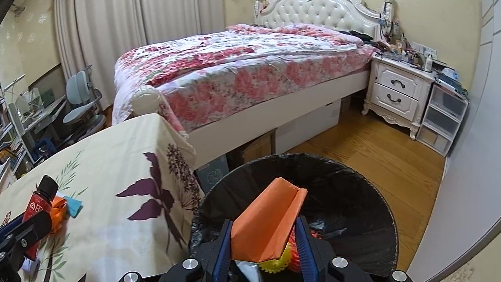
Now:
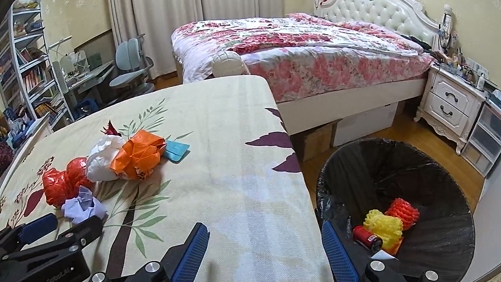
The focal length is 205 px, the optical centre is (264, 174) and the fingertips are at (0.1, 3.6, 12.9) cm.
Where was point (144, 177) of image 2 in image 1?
[54, 232]
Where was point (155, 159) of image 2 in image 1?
[58, 218]
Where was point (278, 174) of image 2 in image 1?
[130, 223]
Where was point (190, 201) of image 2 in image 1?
[78, 249]
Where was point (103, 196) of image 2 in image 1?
[38, 247]
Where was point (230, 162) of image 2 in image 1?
[103, 214]
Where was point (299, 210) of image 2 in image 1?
[138, 255]
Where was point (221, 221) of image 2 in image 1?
[92, 265]
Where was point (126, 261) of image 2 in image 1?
out of view
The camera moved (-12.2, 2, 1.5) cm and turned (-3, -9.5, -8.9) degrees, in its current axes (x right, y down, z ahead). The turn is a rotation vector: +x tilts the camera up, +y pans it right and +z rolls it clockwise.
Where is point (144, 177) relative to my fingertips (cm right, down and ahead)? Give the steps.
In image 1: (54, 232)
Lens distortion: too large to triangulate
Depth ~ 16.2 cm
Right of the camera ~ -10.8 cm
Down from the camera ~ 0.3 cm
Offset = (right, down, depth) - fingertips = (-10.8, 0.3, 16.2) - (0.1, 3.6, 12.9) = (-10.9, -3.3, 3.3) cm
Between the fingers? no
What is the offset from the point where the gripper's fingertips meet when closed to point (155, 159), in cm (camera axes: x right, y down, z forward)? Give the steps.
In image 1: (58, 218)
Lens distortion: too large to triangulate
Depth ~ 16.1 cm
Right of the camera ~ -9.6 cm
Down from the camera ~ -1.4 cm
Offset = (right, down, depth) - fingertips = (-9.6, -1.4, 16.1) - (0.1, 3.6, 12.9) = (-9.7, -5.0, 3.2) cm
Between the fingers? no
